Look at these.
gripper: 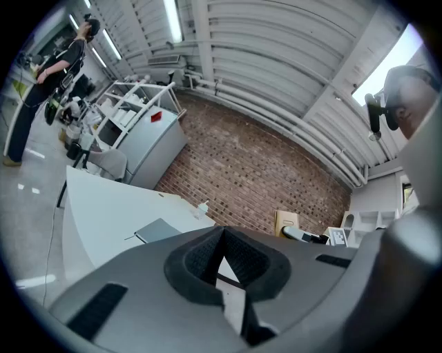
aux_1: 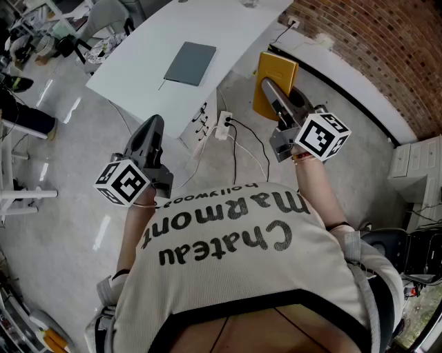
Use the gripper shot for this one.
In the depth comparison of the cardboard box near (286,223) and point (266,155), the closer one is the cardboard box near (286,223).
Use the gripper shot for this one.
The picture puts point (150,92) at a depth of 1.43 m.
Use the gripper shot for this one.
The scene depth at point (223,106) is 1.90 m.
